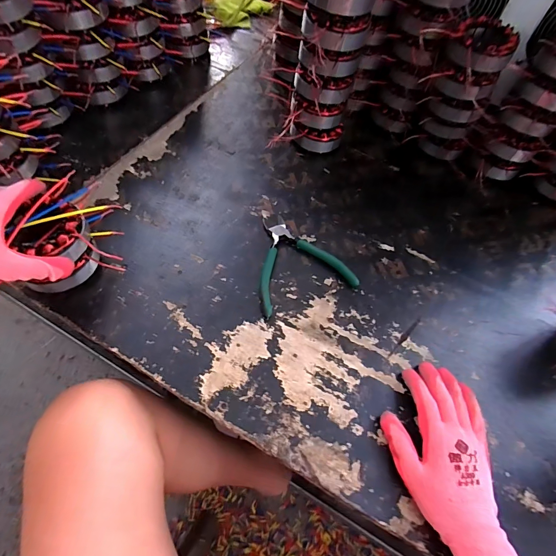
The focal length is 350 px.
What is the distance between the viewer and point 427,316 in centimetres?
45.7

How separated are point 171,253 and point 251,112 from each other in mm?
315

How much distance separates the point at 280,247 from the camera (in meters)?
0.482

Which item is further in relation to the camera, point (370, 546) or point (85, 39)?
point (370, 546)

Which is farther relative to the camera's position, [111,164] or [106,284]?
[111,164]

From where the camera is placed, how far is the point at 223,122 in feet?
1.959

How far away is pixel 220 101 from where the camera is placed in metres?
0.616

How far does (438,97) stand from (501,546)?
551 millimetres

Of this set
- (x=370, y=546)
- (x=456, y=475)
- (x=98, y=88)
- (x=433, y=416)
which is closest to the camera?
(x=456, y=475)

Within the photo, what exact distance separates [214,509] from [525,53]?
1040 mm

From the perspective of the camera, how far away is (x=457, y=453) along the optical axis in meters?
0.332

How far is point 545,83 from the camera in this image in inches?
19.52

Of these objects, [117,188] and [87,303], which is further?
[117,188]

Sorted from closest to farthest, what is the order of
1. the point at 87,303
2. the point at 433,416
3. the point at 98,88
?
the point at 433,416, the point at 87,303, the point at 98,88

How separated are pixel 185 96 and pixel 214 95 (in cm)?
5.9

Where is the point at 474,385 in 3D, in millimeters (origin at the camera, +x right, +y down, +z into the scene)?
(234, 128, 416)

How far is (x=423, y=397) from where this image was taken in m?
0.369

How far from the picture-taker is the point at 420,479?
328 millimetres

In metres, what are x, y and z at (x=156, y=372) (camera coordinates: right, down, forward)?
(-0.132, 0.103, 0.378)

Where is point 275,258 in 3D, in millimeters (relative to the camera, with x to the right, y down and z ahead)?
(-3, -26, 468)

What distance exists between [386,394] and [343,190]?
31.5cm

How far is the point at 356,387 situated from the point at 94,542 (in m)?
0.293

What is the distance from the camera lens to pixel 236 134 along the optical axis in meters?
0.588
